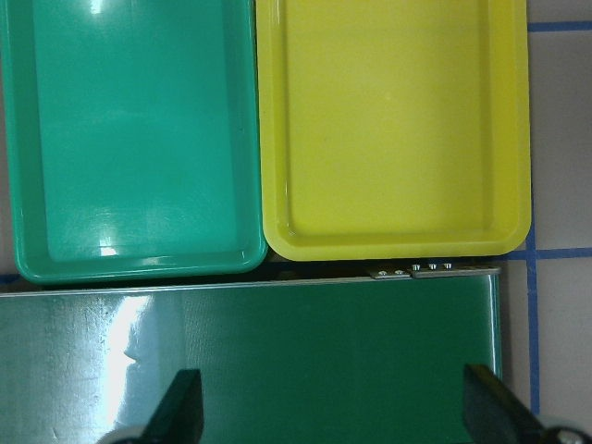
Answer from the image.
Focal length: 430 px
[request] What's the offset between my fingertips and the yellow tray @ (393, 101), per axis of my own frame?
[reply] Right by 8.7 centimeters; up by 15.1 centimeters; forward by 30.6 centimeters
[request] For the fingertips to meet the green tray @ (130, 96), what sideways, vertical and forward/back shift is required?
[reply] Left by 18.7 centimeters; up by 15.5 centimeters; forward by 30.5 centimeters
